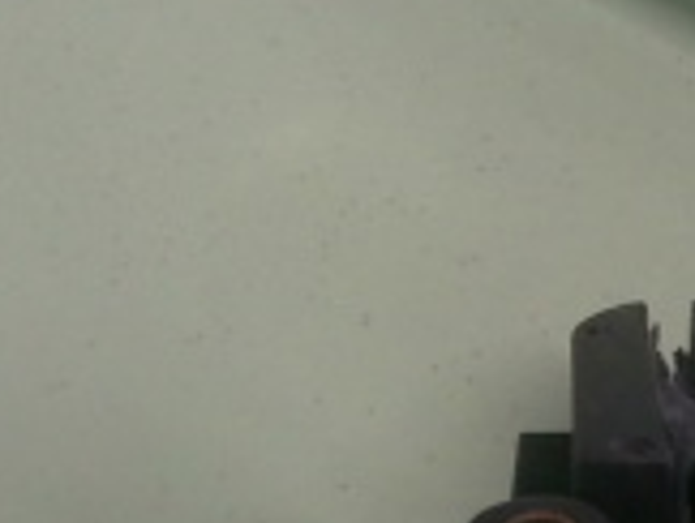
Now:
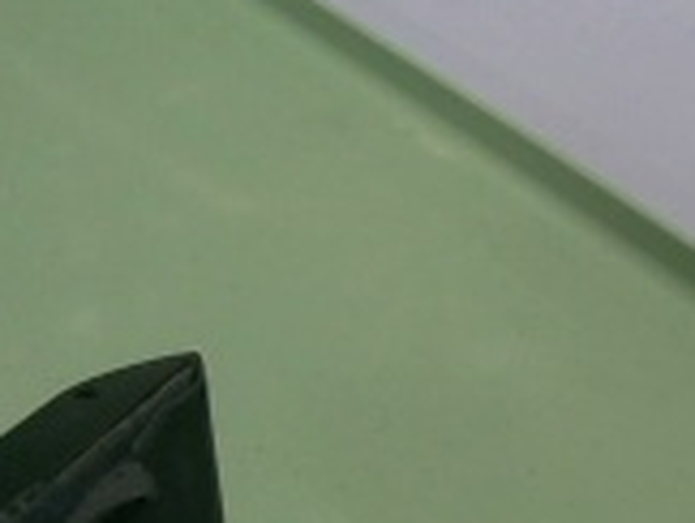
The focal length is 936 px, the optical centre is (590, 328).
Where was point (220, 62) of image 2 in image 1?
out of view
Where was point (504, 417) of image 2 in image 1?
[319, 238]
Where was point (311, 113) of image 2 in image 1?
out of view
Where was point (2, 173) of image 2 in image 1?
out of view
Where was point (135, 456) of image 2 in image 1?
on the gripper
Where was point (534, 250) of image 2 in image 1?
out of view
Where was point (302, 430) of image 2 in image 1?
out of view
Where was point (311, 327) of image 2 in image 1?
out of view
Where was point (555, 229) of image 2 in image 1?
out of view
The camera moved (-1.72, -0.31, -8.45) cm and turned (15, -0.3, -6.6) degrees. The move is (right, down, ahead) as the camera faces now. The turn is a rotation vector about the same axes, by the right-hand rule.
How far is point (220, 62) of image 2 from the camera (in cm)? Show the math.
Same point in image 1: out of view, so can't triangulate
Depth by eye: about 27.5 cm
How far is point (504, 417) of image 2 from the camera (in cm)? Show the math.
Same point in image 1: (319, 238)
Lens distortion: small
With the camera's turn undone = (319, 238) rotated by (-15, 0.3, 6.6) degrees = (321, 453)
Parallax in x = 321 - 504 = -183 px
Pixels from centre = 321 - 590 = -269 px
Depth = (focal length * move right - pixels from centre * move ahead) / parallax = (936 * (-1.72) - (-269) * (-8.45)) / (-183) = (-1609.92 - 2273.05) / (-183) = -3882.97 / (-183) = 21.2 cm
